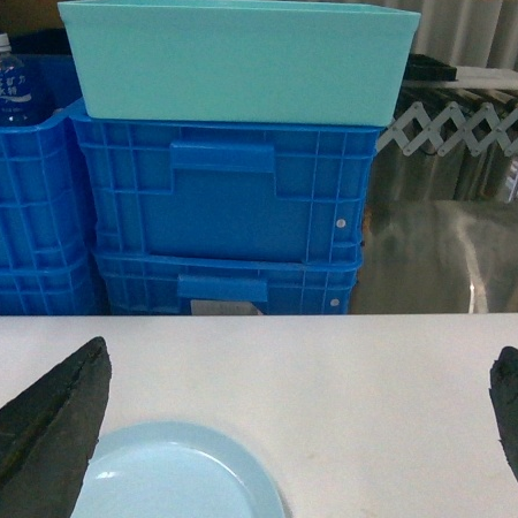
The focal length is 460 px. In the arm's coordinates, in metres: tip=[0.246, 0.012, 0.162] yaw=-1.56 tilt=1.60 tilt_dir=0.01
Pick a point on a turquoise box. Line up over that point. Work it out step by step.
Turquoise box: pixel (234, 59)
Going straight down, the gripper lands: below the image
Offset right in the image ≈ -0.035 m
Offset up in the image ≈ 0.368 m
Image right, in the arm's axes = (cos(yaw), sin(yaw)) = (cos(-1.56), sin(-1.56)) = (0.011, -1.000)
Image up, in the arm's axes = (-sin(yaw), cos(yaw)) = (1.000, 0.011)
Move = offset right · image right + offset up · image up = -0.035 · (0.011, -1.000) + 0.368 · (1.000, 0.011) = (0.368, 0.039) m
Goal = tip + move = (0.246, 0.012) + (0.368, 0.039) = (0.614, 0.051) m
Length of the move = √(0.368² + 0.039²) = 0.370 m
Lined up before moving (within 0.02 m)? 0.370 ≥ 0.02, so no
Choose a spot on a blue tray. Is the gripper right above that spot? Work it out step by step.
Blue tray: pixel (175, 474)
Going straight down, the gripper lands: below the image
Offset right in the image ≈ -0.069 m
Offset up in the image ≈ 0.149 m
Image right, in the arm's axes = (cos(yaw), sin(yaw)) = (cos(-1.56), sin(-1.56)) = (0.011, -1.000)
Image up, in the arm's axes = (-sin(yaw), cos(yaw)) = (1.000, 0.011)
Move = offset right · image right + offset up · image up = -0.069 · (0.011, -1.000) + 0.149 · (1.000, 0.011) = (0.148, 0.071) m
Goal = tip + move = (0.246, 0.012) + (0.148, 0.071) = (0.394, 0.083) m
Length of the move = √(0.148² + 0.071²) = 0.164 m
Lined up (within 0.02 m)? 0.164 ≥ 0.02, so no
